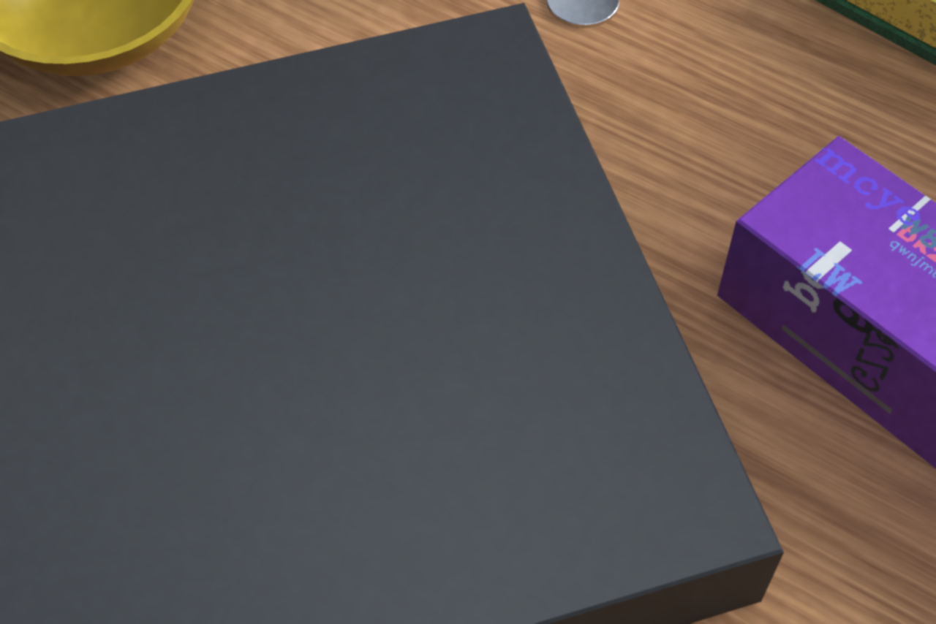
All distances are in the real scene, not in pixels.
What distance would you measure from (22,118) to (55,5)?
8.6 cm

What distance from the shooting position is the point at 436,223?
38.0 cm

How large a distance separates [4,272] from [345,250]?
0.095 m

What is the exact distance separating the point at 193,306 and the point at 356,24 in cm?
15.0

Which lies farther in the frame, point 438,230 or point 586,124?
point 586,124

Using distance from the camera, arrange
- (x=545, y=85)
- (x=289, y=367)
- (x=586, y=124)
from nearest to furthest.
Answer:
(x=289, y=367)
(x=545, y=85)
(x=586, y=124)

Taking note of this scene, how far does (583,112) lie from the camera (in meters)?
0.448

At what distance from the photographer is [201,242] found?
0.378 m

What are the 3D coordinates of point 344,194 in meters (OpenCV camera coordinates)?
(-0.036, -0.034, 0.387)

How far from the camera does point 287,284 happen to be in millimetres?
369

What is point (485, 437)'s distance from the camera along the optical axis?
34.2 cm

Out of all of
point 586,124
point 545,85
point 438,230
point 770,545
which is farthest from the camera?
point 586,124

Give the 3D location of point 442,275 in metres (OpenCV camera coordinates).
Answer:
(-0.007, -0.010, 0.370)

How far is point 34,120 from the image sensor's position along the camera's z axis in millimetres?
403

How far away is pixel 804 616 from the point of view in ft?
1.150

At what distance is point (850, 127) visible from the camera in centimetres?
44.3

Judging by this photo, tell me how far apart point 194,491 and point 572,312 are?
0.361ft

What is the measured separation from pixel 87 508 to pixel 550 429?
0.385 feet

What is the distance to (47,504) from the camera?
0.333m

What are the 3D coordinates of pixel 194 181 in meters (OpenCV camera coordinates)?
(-0.079, -0.038, 0.390)

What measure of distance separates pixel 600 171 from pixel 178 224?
4.80 inches

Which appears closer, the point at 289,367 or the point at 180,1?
the point at 289,367

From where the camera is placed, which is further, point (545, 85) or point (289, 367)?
point (545, 85)
